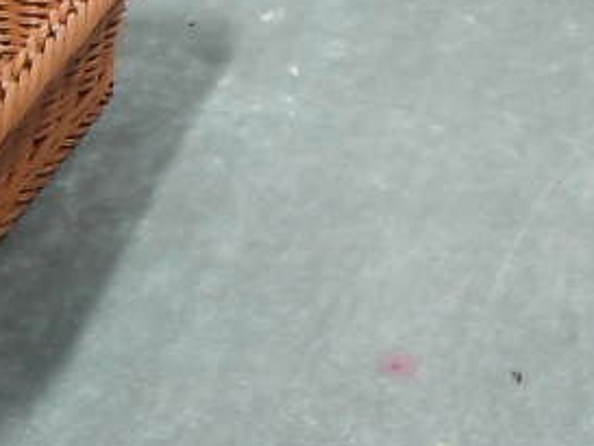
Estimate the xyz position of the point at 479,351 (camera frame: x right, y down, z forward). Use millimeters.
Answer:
(55, 39, 293)

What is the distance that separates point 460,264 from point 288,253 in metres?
0.060

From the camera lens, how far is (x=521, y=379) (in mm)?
282

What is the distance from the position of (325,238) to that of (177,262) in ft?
0.169

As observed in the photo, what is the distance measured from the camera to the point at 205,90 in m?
0.447

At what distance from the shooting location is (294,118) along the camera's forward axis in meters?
0.418

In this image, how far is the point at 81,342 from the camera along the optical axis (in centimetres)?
31.7

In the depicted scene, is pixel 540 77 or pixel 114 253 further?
pixel 540 77

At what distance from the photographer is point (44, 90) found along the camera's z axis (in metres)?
0.341

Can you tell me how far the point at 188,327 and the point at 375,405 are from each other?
0.070m

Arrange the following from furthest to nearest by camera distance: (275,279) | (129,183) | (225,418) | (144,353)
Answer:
1. (129,183)
2. (275,279)
3. (144,353)
4. (225,418)

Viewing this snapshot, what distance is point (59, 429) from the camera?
288 mm

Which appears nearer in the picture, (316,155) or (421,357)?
(421,357)

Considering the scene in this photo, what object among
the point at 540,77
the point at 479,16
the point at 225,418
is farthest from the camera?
the point at 479,16

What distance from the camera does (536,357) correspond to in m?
0.288

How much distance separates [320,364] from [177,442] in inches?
1.91

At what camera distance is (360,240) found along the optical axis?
1.133ft

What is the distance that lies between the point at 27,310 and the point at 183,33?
0.672ft

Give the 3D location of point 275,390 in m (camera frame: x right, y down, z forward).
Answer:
(-0.007, 0.050, 0.290)

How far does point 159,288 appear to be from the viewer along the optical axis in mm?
336

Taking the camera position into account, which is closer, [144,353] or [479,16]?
[144,353]

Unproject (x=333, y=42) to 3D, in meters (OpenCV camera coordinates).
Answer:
(0.018, -0.085, 0.473)

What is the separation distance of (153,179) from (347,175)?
0.075 m
